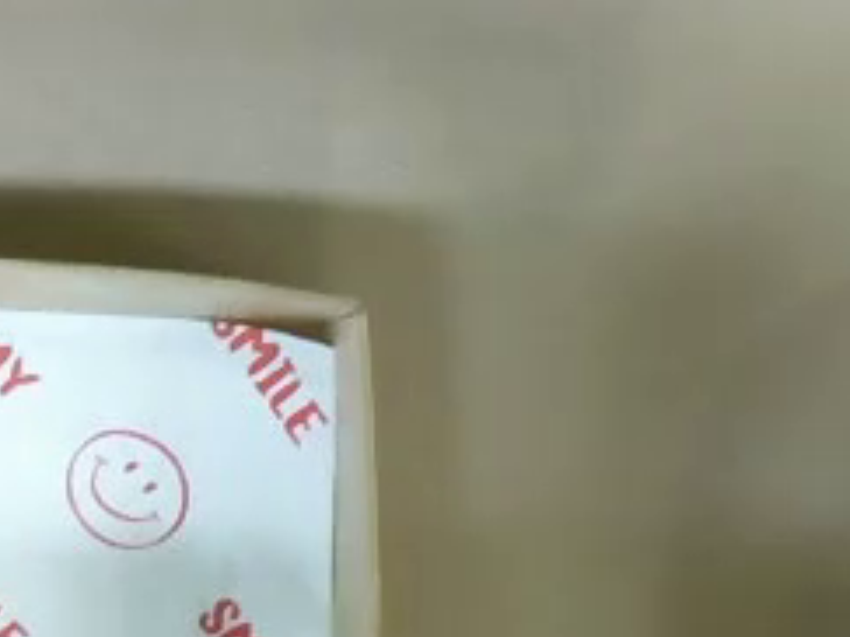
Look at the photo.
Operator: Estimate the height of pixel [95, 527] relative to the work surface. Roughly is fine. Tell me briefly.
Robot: Its height is 0 centimetres.
